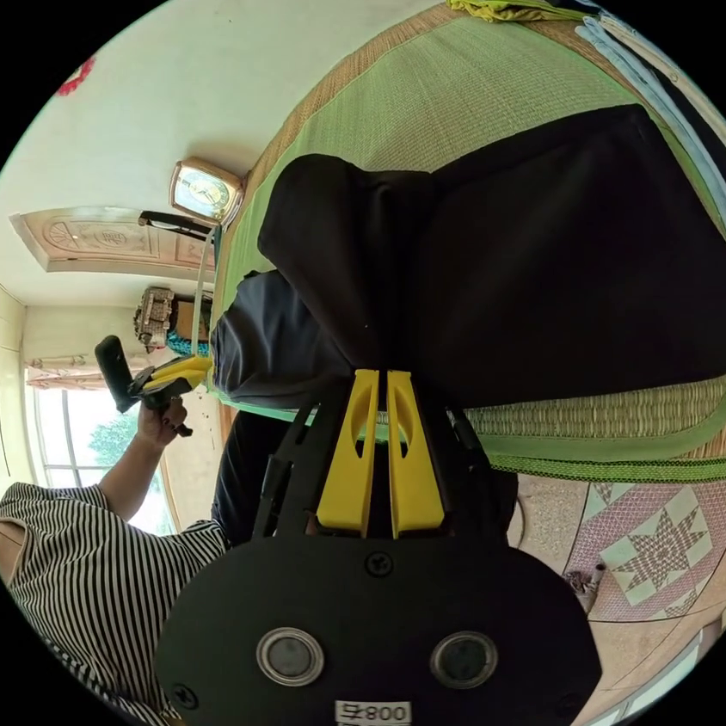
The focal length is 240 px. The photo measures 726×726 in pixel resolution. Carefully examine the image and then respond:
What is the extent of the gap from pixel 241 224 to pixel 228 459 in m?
0.78

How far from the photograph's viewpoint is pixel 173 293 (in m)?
1.87

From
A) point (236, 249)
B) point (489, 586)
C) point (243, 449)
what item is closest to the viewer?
point (489, 586)

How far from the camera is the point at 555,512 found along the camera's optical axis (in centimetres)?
51.2

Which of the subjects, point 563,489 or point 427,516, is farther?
point 563,489

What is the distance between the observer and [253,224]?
1.955ft

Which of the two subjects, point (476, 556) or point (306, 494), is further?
point (306, 494)

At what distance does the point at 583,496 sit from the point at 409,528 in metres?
0.82

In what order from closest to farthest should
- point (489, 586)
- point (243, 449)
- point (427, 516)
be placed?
point (489, 586), point (427, 516), point (243, 449)

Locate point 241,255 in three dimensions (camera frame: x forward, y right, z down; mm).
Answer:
(667, -381, -336)

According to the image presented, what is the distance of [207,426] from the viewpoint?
270.6 centimetres

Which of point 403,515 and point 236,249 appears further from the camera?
point 236,249

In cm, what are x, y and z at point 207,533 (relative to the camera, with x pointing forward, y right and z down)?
(29.7, -27.1, 28.0)

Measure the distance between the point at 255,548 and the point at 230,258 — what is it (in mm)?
1015

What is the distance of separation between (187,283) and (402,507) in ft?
8.26

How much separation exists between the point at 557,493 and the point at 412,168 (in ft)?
2.85

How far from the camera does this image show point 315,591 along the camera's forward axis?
36 mm

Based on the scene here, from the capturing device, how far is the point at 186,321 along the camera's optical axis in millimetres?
2044

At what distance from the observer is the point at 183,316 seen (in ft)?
6.63

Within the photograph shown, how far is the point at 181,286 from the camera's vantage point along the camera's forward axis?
1858 mm

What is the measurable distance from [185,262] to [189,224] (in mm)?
827

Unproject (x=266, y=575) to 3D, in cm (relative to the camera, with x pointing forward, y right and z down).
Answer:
(3.8, -2.3, 4.6)

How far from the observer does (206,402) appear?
2753mm
